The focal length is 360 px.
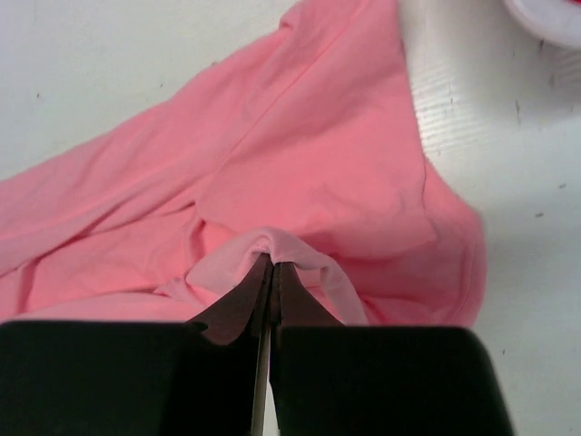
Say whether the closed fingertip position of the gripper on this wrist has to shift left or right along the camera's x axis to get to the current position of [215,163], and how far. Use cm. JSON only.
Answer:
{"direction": "left", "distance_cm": 5.6}

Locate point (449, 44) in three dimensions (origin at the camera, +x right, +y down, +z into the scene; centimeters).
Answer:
(10.7, -12.0, 23.7)

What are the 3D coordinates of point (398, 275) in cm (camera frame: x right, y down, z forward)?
(7.8, 3.7, 25.5)

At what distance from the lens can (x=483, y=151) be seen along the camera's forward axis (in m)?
0.238

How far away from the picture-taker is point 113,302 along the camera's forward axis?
0.348 m

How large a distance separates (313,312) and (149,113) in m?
0.293

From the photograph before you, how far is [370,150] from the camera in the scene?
10.25 inches

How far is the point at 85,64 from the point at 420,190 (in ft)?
1.070

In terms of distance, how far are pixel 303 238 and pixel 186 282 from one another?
11.9 cm

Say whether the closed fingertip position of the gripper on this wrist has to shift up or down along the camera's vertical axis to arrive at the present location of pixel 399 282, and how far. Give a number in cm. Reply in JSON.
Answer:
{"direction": "down", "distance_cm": 2.6}

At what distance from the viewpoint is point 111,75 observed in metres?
0.328

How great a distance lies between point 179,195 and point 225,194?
0.048 m

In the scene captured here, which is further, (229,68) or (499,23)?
(229,68)

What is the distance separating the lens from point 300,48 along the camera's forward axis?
0.249m

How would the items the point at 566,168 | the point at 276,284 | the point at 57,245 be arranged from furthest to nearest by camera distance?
the point at 57,245 → the point at 566,168 → the point at 276,284

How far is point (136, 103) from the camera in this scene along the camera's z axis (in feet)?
1.057

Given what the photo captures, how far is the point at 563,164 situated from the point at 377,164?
0.116m

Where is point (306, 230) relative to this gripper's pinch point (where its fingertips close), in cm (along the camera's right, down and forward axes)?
(1.8, -1.1, 12.0)

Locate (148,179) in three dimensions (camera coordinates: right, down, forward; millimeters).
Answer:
(-128, -39, 318)

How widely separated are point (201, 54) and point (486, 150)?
0.234 meters

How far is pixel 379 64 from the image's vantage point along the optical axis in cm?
24.2

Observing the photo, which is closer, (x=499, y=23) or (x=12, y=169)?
(x=499, y=23)

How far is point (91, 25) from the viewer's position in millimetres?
328

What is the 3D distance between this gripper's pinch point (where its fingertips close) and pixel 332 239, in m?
0.119

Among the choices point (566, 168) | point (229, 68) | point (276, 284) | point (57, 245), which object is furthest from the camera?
point (57, 245)

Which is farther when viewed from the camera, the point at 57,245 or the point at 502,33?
the point at 57,245

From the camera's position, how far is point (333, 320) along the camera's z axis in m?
0.082
